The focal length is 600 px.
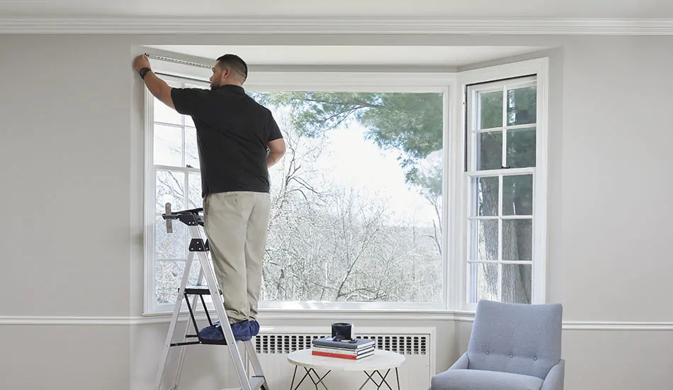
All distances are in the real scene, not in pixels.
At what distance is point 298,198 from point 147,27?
159 centimetres

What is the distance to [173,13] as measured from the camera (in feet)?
12.4

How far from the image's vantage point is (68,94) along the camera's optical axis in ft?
12.8

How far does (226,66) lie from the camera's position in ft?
11.5

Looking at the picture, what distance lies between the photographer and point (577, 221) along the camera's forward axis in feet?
12.8

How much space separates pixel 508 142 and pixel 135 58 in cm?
262

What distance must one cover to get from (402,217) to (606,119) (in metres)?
1.55

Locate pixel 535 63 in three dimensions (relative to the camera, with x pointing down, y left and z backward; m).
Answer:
(-0.89, -1.34, -4.04)

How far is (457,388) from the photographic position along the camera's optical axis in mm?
3131

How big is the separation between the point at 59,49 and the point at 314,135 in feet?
6.02

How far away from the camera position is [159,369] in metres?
3.48

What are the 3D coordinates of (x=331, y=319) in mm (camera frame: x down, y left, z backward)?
(899, 38, -4324)

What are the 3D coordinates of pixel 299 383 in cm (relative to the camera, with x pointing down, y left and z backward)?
(124, 25, -394)

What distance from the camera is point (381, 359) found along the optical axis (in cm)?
359

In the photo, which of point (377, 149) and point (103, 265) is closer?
point (103, 265)

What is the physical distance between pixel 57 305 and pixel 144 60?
1.67 meters

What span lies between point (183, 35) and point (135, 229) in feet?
4.31

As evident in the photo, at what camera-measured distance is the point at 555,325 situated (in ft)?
11.2

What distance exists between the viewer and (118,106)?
390 centimetres
